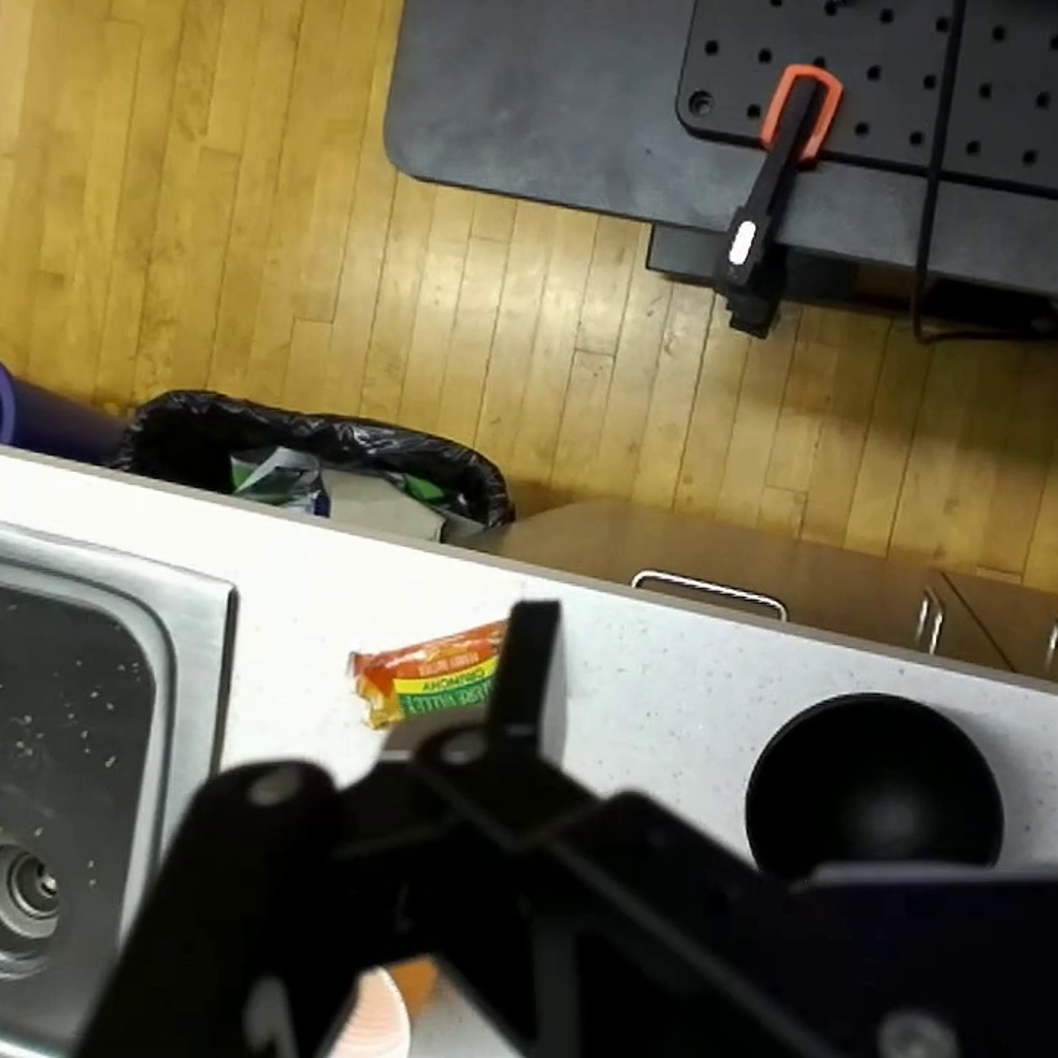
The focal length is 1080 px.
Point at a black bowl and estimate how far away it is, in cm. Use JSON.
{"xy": [869, 781], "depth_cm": 57.7}
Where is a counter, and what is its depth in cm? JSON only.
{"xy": [656, 663], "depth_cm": 59.8}
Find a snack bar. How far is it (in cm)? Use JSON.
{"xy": [435, 681], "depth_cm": 59.3}
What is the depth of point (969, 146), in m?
0.52
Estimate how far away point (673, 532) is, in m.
1.29
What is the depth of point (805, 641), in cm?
58.7
